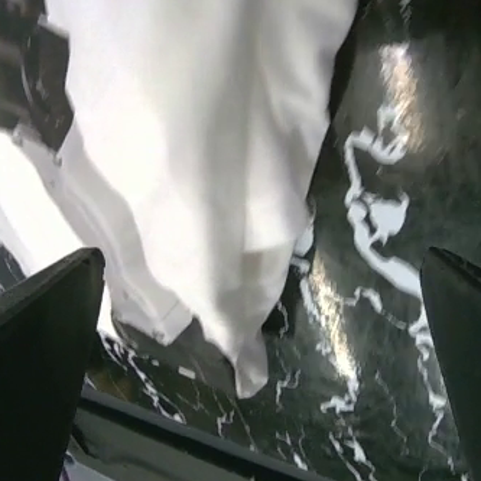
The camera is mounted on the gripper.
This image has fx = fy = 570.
<question>Is the white cloth at (205, 0) still farther away than 3 cm along the line the tool tip is pointing?
[a] No [b] Yes</question>
<answer>[b] Yes</answer>
<question>Operator check: the white cloth at (205, 0) left or right of TCP?
[a] left [b] right</question>
<answer>[a] left</answer>
